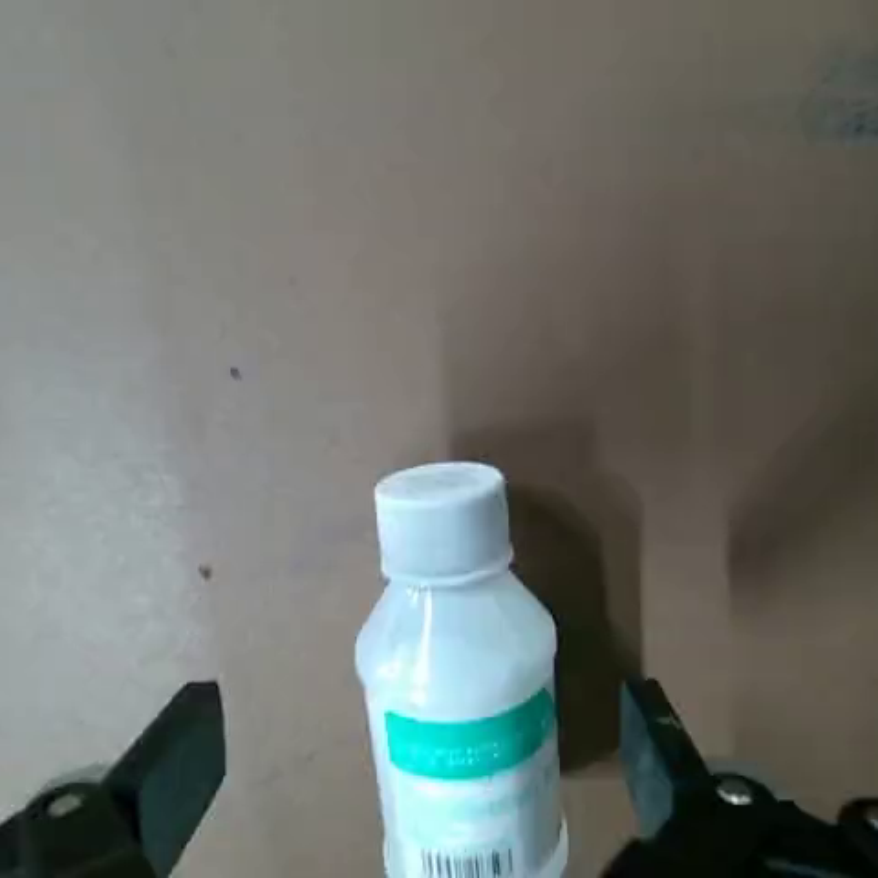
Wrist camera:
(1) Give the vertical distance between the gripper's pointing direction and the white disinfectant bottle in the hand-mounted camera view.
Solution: Up: 1.2 centimetres.
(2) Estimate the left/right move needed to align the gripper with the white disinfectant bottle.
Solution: Right: 0.6 centimetres.
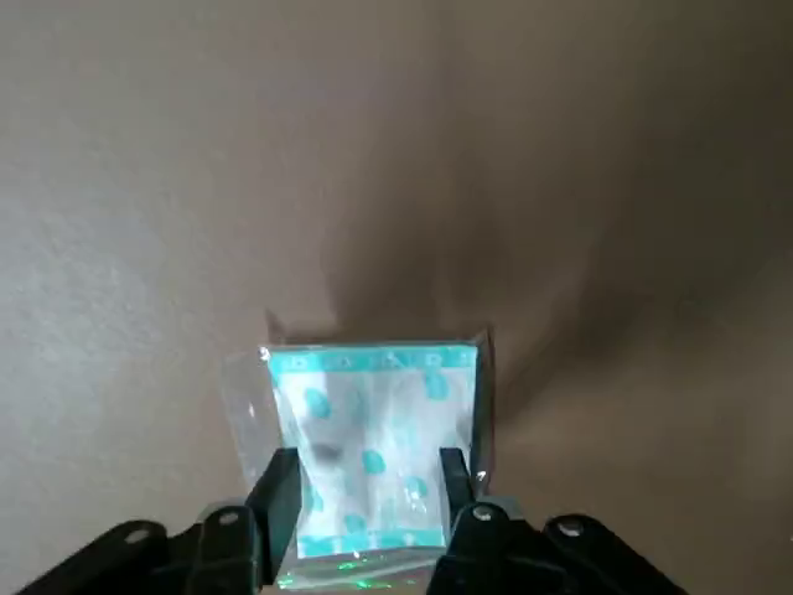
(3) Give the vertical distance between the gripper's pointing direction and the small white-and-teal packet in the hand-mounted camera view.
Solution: Up: 1.6 centimetres.
